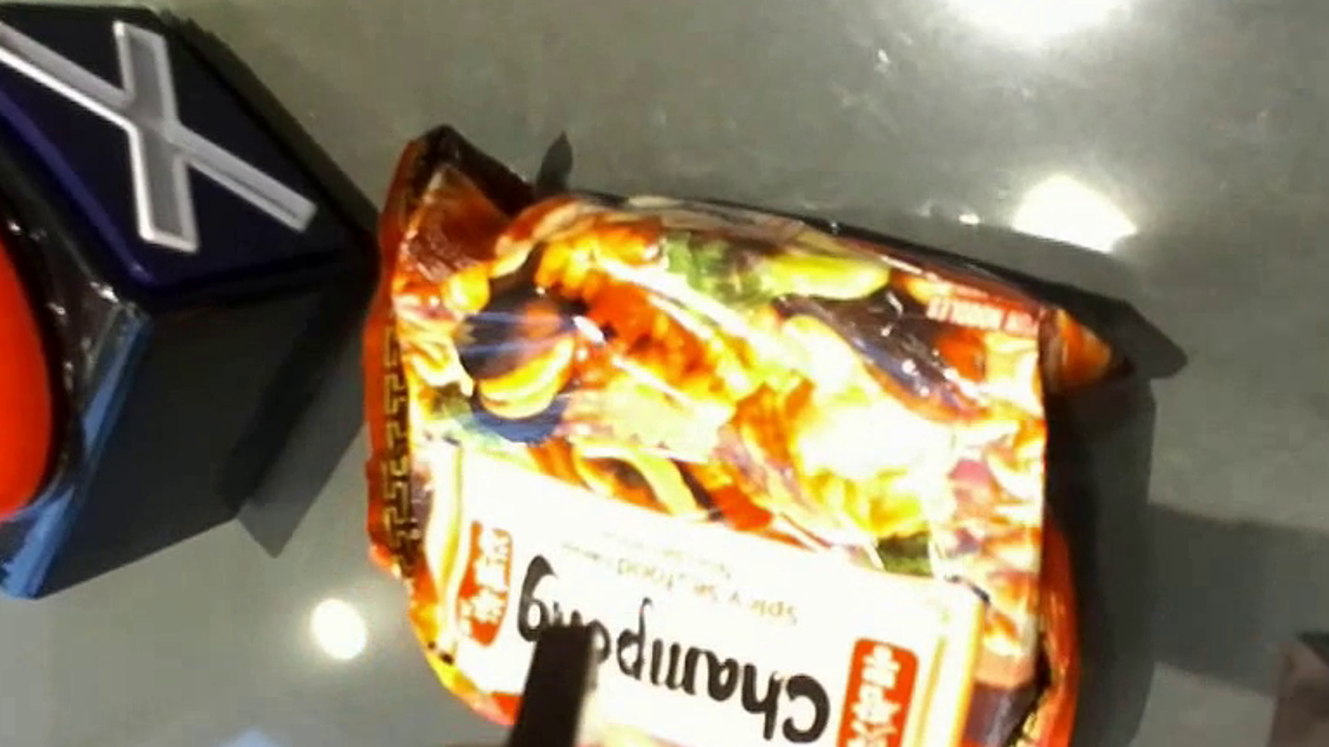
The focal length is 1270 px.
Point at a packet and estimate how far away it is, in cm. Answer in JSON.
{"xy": [712, 395], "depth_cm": 24.2}
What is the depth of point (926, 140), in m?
0.250
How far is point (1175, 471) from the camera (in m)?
0.249
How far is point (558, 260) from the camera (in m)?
0.249
